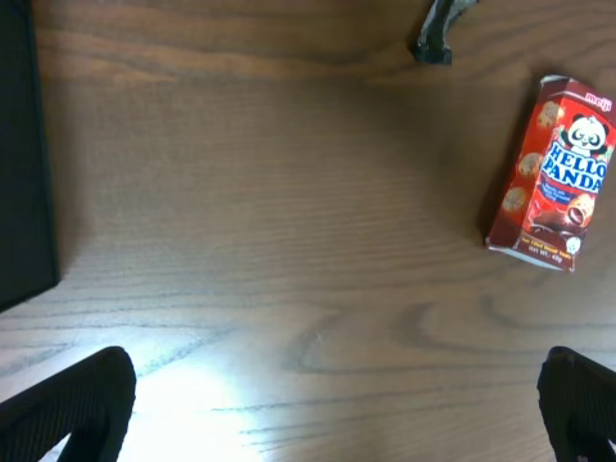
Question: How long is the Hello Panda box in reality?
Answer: 5.7 in

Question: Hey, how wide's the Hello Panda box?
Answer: 2.6 in

